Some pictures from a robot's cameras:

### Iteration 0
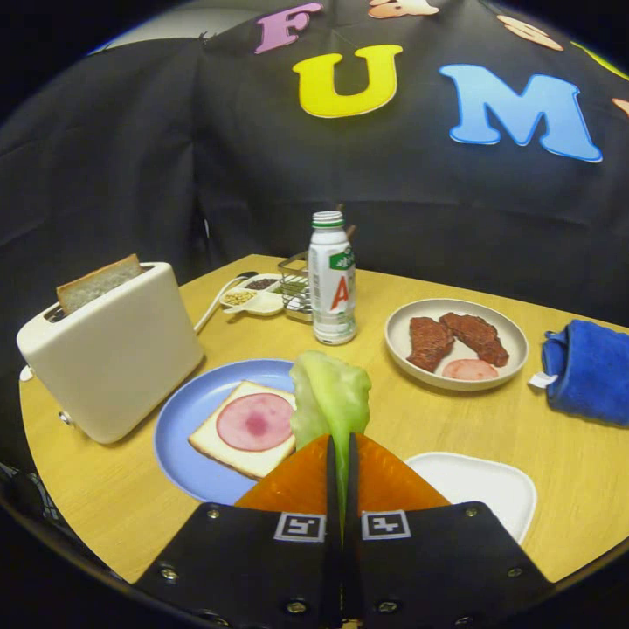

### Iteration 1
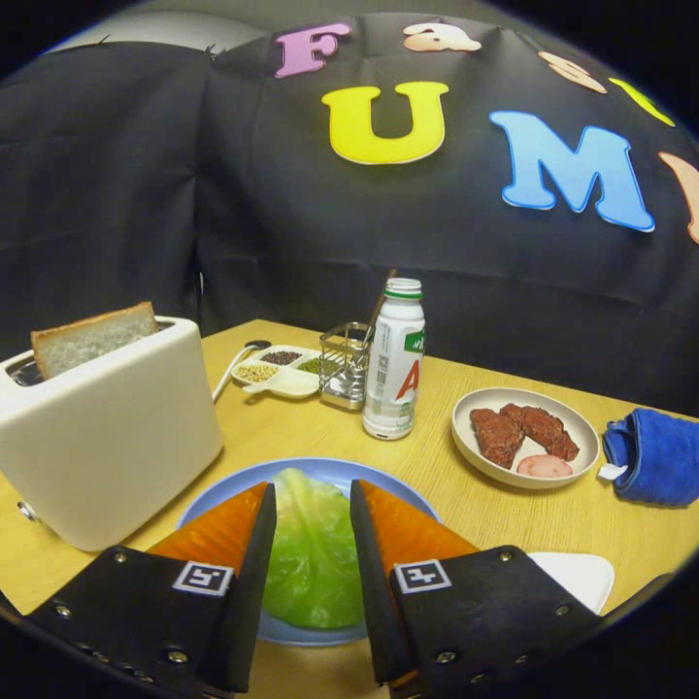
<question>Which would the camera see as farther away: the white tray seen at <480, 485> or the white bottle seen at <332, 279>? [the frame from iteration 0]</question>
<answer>the white bottle</answer>
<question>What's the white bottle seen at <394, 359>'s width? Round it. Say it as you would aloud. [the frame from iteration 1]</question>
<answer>two inches</answer>
